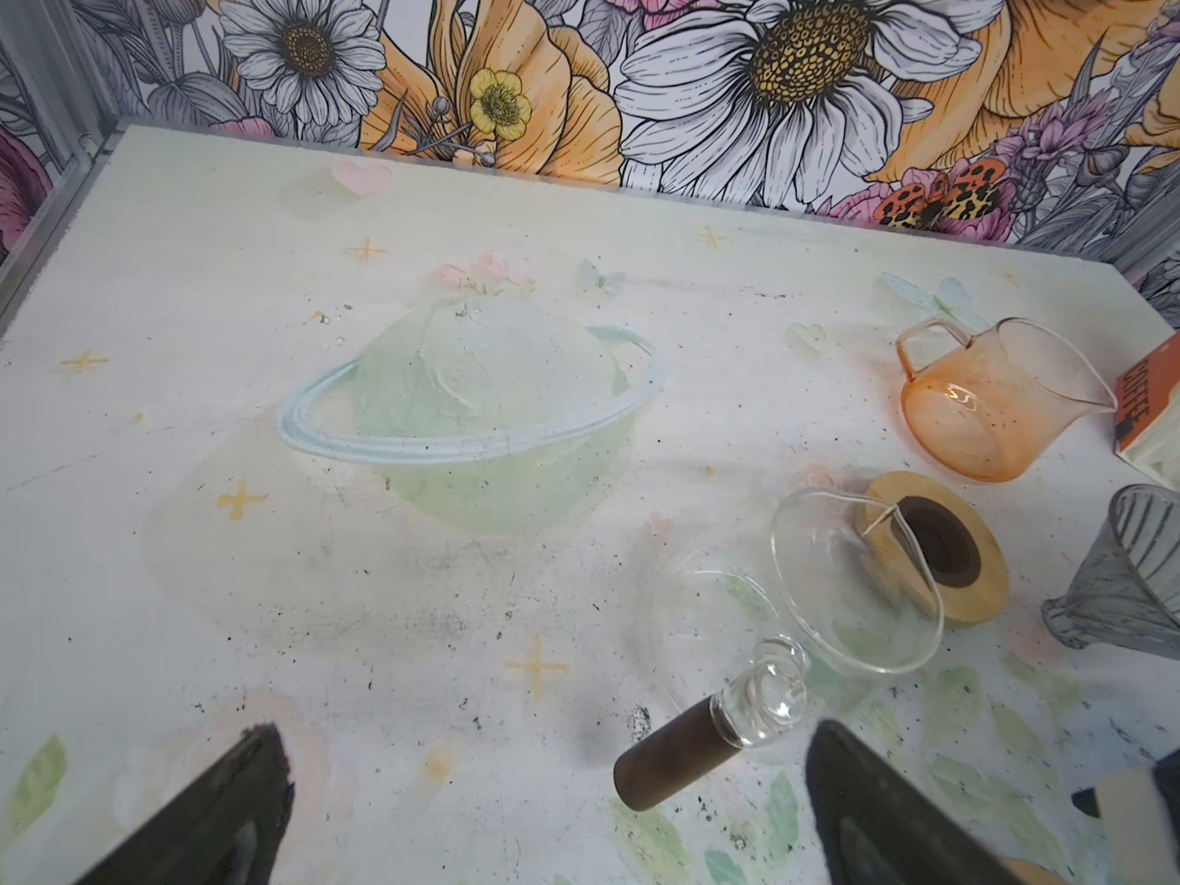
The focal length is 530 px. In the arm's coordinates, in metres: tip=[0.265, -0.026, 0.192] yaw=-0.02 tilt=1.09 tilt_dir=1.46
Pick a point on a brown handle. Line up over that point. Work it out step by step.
Brown handle: pixel (687, 749)
Where the gripper would land: (473, 822)
Offset right in the picture ≈ 0.076 m
Offset up in the picture ≈ 0.019 m
Picture right, in the arm's axes = (cos(yaw), sin(yaw)) = (cos(-0.02), sin(-0.02)) = (1.000, -0.020)
Picture up, in the arm's axes = (-sin(yaw), cos(yaw)) = (0.020, 1.000)
Move = offset right × picture right + offset up × picture up = 0.076 × (1.000, -0.020) + 0.019 × (0.020, 1.000) = (0.076, 0.017) m
Target = tip + move = (0.265, -0.026) + (0.076, 0.017) = (0.341, -0.009) m
Length of the move = √(0.076² + 0.017²) = 0.078 m
Lined up already (within 0.02 m)? 0.078 ≥ 0.02, so no
